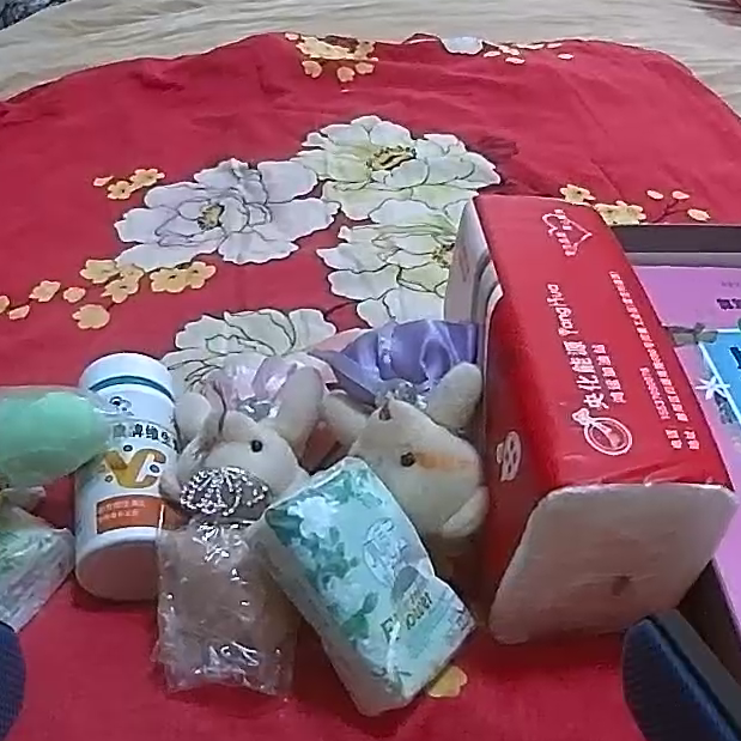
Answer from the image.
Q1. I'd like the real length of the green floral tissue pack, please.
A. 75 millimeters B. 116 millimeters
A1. A.

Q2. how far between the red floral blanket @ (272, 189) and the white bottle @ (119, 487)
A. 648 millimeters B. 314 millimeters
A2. B.

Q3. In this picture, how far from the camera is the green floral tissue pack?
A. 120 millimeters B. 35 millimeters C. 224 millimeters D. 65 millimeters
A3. C.

